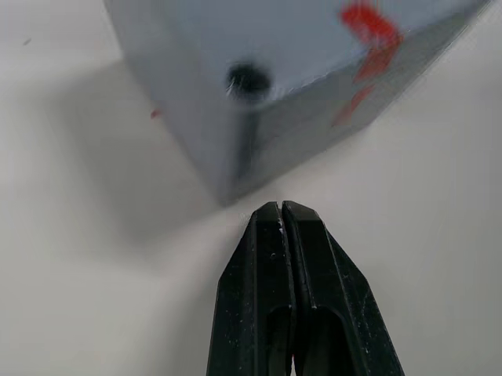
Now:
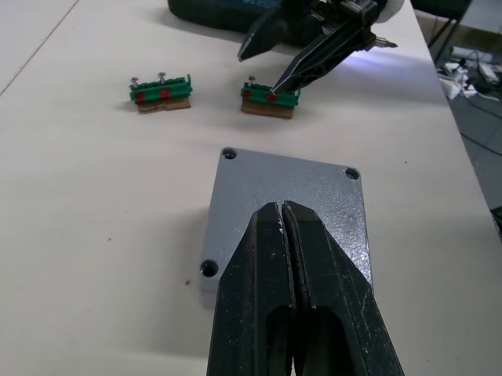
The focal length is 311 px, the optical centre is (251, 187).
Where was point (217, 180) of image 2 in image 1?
moved
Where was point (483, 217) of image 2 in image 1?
out of view
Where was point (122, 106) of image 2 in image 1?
out of view
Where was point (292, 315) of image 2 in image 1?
on the gripper
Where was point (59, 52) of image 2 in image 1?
out of view
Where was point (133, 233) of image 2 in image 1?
[73, 45]
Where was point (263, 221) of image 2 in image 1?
on the gripper
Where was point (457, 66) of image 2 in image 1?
out of view
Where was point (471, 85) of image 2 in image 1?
out of view
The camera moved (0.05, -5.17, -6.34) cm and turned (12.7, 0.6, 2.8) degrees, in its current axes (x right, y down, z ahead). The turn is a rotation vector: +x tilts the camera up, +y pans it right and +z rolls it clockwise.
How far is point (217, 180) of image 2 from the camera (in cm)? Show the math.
In image 1: it moved, so can't triangulate
Estimated depth ≈ 14.7 cm
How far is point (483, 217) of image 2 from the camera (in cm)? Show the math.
In image 1: out of view, so can't triangulate
Estimated depth ≈ 23.7 cm
